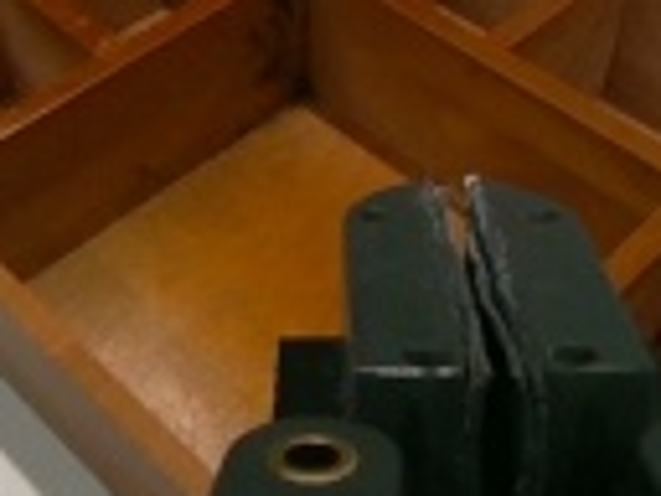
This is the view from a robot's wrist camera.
3D dist pixel x=178, y=446 to pixel x=162, y=348 (centimetres) = 7.5
Euclidean pixel x=229, y=276–pixel x=183, y=291 (centimetres) = 1.3
pixel x=100, y=209 depth estimate (centimetres) = 29.9
pixel x=524, y=38–pixel x=374, y=297 distance (centimetres) = 20.6
measured depth of pixel x=162, y=348 (centimetres) = 28.0
pixel x=183, y=291 distance from lens (centimetres) = 29.1
pixel x=229, y=276 observed depth (centimetres) = 29.4
